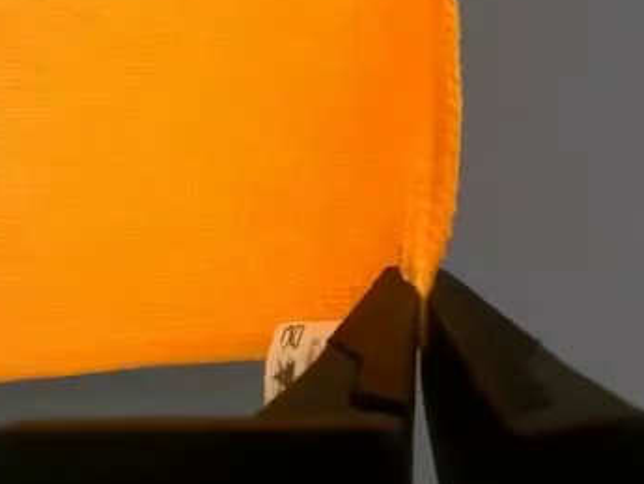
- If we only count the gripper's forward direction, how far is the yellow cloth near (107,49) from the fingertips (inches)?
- Approx. 2.4in.
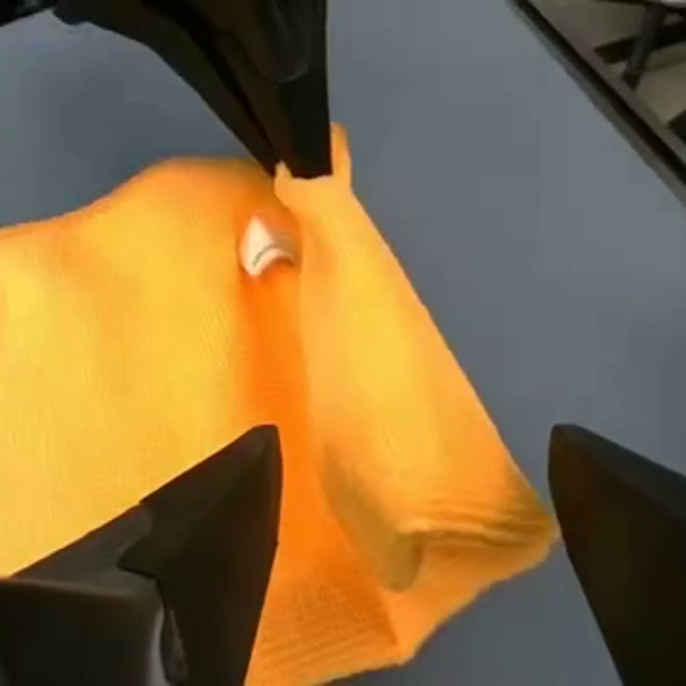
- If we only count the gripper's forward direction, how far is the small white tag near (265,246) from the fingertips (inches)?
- Approx. 3.5in.
